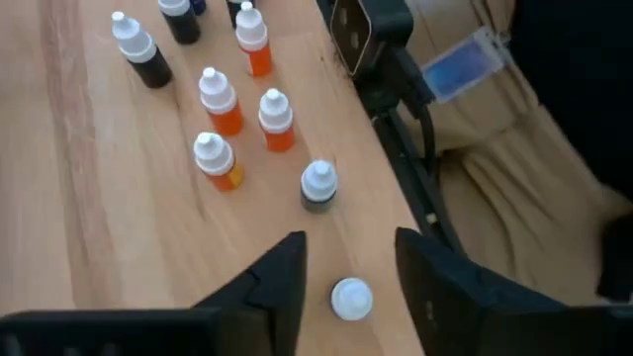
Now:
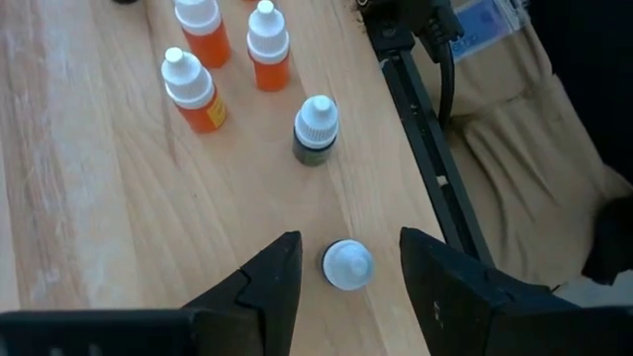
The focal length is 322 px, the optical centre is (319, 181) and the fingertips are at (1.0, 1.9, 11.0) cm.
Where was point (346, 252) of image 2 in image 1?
[350, 289]
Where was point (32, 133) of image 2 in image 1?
[86, 200]
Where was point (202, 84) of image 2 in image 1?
[225, 156]
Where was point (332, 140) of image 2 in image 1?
[333, 194]
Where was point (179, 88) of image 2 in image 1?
[207, 161]
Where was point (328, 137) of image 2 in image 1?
[329, 193]
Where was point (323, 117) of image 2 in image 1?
[324, 179]
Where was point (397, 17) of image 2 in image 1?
[382, 82]
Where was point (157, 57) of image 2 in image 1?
[185, 130]
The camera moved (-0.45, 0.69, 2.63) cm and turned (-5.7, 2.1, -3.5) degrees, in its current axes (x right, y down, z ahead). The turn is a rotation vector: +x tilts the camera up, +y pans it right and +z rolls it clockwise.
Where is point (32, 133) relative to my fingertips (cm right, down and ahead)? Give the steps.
Same point in image 1: (86, 200)
Lens distortion: small
With the camera's turn undone = (86, 200) rotated by (5.7, -2.1, 3.5) degrees = (67, 153)
Disparity in x = 67 - 32 = 35 px
Pixels from centre = 67 - 319 = -252 px
Depth = (focal length * move right - pixels from centre * move ahead) / disparity = (322 * (-0.45) - (-252) * 2.63) / 35 = (-144.9 - (-662.76)) / 35 = 517.86 / 35 = 14.8 cm
Right of the camera ~ -13.4 cm
Down from the camera ~ -2.3 cm
Offset = (right, down, depth) - fingertips = (-13.4, -2.3, 14.8) - (1.0, 1.9, 11.0) = (-14.4, -4.2, 3.8) cm
Is that point where the fingertips would close? no
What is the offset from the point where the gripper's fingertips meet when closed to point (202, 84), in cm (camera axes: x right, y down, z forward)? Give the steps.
Same point in image 1: (225, 156)
Lens distortion: small
With the camera's turn undone = (225, 156) rotated by (5.7, -2.1, 3.5) degrees = (213, 117)
Disparity in y = 117 - 84 = 33 px
Pixels from centre = 117 - 181 = -64 px
Depth = (focal length * move down - pixels from centre * move ahead) / disparity = (322 * 0.69 - (-64) * 2.63) / 33 = (222.18 - (-168.32)) / 33 = 390.5 / 33 = 11.8 cm
Right of the camera = (x - centre x) * depth / focal length = (202 - 319) * 11.8 / 322 = -4.3 cm
Down from the camera = (y - centre y) * depth / focal length = (84 - 181) * 11.8 / 322 = -3.6 cm
Offset = (right, down, depth) - fingertips = (-4.3, -3.6, 11.8) - (1.0, 1.9, 11.0) = (-5.3, -5.5, 0.8) cm
Is that point where the fingertips would close? no
